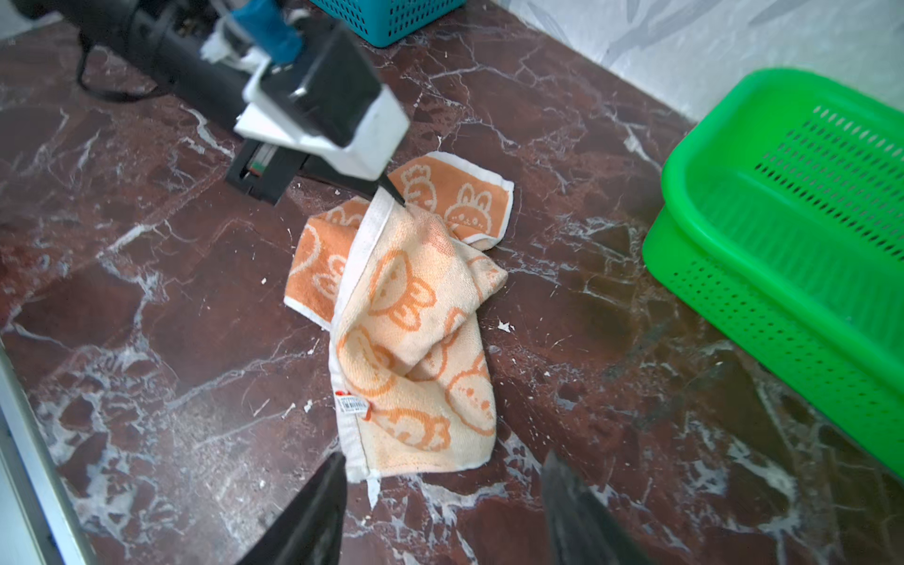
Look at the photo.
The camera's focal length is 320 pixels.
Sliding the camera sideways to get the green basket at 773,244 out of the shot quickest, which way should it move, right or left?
left
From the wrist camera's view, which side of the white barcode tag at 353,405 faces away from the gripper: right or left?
left
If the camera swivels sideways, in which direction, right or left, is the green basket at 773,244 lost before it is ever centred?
left
